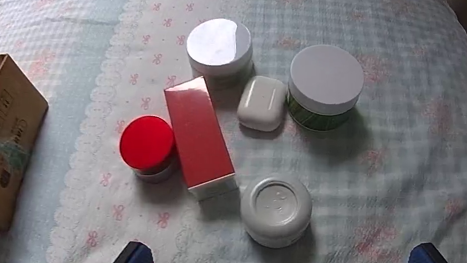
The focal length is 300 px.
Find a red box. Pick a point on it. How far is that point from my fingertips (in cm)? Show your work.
Where the fingertips would meet: pixel (280, 244), depth: about 12.9 cm
Red box: pixel (207, 168), depth: about 24.7 cm
Forward = object depth - fingertip depth = 24.7 - 12.9 = 11.8 cm
Right of the fingertips: about -5.9 cm
Down from the fingertips: about -3.0 cm
Total distance = sqrt(forward^2 + right^2 + down^2) = sqrt(11.8^2 + (-5.9)^2 + (-3.0)^2) = 13.5 cm
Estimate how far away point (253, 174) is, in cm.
28.4
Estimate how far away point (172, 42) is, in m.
0.339
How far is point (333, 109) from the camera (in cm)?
26.3
